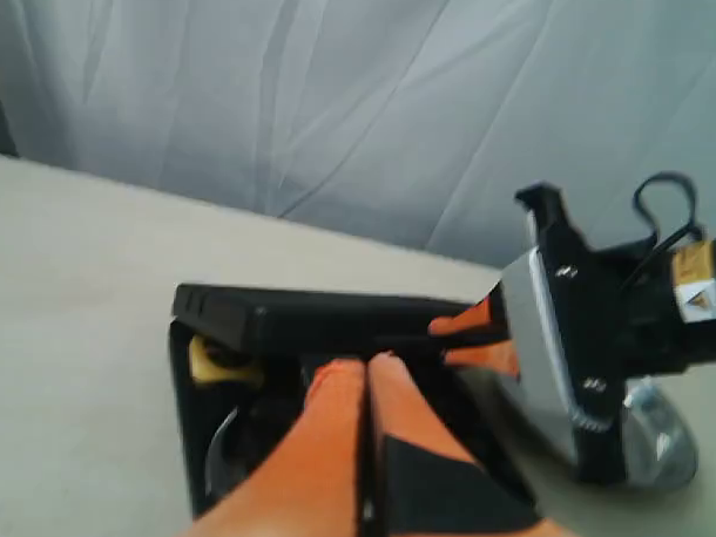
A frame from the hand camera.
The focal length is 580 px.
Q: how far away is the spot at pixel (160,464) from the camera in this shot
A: 0.423 meters
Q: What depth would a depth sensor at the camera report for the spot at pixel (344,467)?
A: 0.078 meters
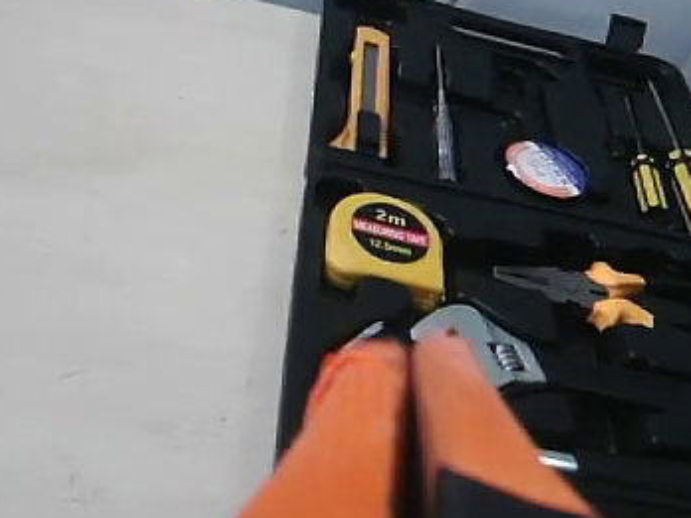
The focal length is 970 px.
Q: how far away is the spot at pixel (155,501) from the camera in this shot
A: 0.386 meters
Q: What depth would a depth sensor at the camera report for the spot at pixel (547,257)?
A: 0.509 meters
